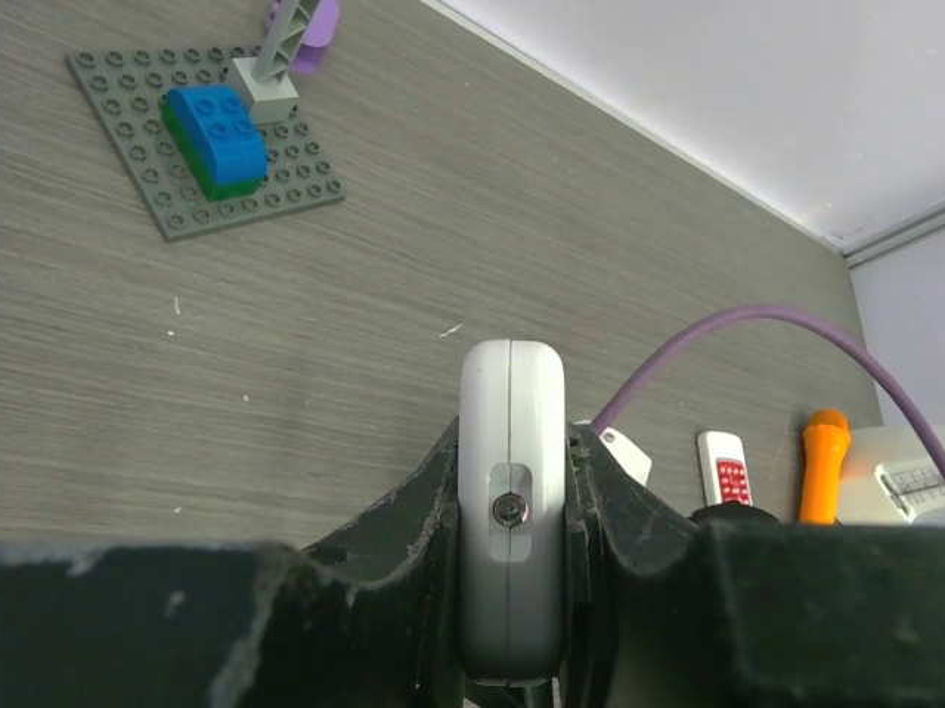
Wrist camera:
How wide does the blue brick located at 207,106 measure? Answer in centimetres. Approx. 3.6 centimetres
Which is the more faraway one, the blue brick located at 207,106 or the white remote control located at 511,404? The blue brick
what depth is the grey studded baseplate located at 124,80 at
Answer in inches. Approx. 15.5 inches
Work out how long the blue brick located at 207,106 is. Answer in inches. Approx. 2.4 inches
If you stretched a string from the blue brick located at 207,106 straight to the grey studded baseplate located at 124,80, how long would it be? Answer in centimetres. Approx. 6.6 centimetres
